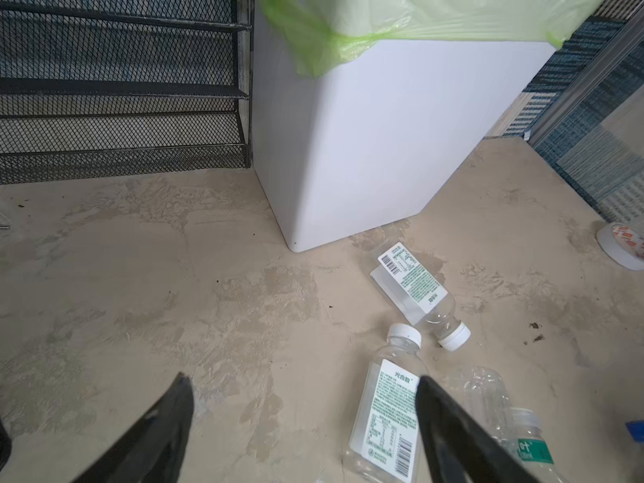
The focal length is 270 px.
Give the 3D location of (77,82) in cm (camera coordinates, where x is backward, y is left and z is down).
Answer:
(-33.2, 32.7, -19.8)

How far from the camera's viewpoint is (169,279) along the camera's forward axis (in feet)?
1.149

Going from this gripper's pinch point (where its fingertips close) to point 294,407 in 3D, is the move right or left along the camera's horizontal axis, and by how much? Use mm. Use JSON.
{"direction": "left", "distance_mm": 25}

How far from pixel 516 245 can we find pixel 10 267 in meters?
0.783

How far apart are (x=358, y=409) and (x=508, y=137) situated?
763mm

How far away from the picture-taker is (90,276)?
330mm

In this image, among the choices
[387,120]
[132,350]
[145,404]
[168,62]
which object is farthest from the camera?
[168,62]

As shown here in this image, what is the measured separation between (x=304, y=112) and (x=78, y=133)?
361 mm

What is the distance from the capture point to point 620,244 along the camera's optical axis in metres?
0.558

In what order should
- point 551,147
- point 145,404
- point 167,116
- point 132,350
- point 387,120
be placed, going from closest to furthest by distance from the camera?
point 387,120
point 145,404
point 132,350
point 167,116
point 551,147

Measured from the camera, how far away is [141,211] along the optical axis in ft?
1.288

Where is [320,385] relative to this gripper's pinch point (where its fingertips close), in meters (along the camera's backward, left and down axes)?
(-0.234, -0.004, 0.113)

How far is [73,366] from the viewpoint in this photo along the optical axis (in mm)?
280

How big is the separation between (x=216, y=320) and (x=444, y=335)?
0.971ft

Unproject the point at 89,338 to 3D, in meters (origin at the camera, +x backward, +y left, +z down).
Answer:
(-0.296, 0.269, 0.105)

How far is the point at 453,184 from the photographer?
585mm

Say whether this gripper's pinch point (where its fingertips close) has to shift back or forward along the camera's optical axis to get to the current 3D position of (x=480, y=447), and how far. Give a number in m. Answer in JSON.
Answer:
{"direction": "back", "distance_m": 0.028}

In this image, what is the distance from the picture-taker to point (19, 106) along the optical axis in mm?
323

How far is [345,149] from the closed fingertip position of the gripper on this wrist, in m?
0.214

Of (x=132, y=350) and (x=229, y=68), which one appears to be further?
(x=229, y=68)

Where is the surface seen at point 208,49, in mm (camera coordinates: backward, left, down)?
(-363, 160, -253)

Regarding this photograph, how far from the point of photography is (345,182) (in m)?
0.307

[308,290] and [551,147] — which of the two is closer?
[308,290]

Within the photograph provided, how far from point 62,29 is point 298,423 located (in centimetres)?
51.2

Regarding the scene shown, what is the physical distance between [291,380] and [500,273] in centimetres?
39.0

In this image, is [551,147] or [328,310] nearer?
[328,310]

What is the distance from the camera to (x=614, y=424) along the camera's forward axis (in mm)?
391
